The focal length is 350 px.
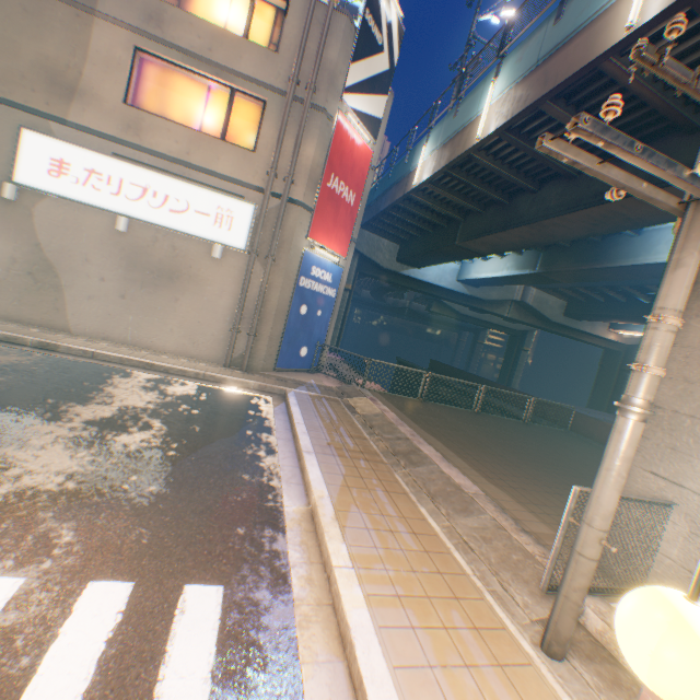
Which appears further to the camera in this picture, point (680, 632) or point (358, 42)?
point (358, 42)

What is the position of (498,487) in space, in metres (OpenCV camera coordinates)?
(2.78, 2.57, 6.56)

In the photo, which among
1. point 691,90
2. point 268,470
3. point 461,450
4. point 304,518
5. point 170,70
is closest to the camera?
point 691,90

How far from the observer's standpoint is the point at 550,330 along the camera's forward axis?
33219 millimetres

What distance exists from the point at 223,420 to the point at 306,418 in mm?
1874

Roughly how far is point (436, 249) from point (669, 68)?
61.1 ft

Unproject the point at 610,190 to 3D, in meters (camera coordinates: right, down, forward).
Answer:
(2.30, -1.41, 3.09)

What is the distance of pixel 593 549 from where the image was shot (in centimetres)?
304

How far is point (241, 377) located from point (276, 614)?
793cm

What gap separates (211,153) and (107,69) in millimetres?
3246

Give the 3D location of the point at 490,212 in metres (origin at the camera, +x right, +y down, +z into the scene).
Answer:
(6.53, -6.37, 16.25)

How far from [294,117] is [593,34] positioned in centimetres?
788

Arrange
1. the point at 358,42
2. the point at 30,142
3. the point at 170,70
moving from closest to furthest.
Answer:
the point at 30,142, the point at 170,70, the point at 358,42

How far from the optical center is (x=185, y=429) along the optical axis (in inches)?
253

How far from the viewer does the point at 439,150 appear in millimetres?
14766

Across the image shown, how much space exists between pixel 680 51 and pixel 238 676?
40.3ft

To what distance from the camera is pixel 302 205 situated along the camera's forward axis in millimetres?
11508

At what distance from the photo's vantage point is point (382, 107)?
1367 centimetres

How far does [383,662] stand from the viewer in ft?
8.89

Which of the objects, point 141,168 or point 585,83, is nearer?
point 585,83

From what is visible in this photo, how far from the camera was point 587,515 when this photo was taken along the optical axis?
3088mm

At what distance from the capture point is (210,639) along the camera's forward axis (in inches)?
108

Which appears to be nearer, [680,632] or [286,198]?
[680,632]
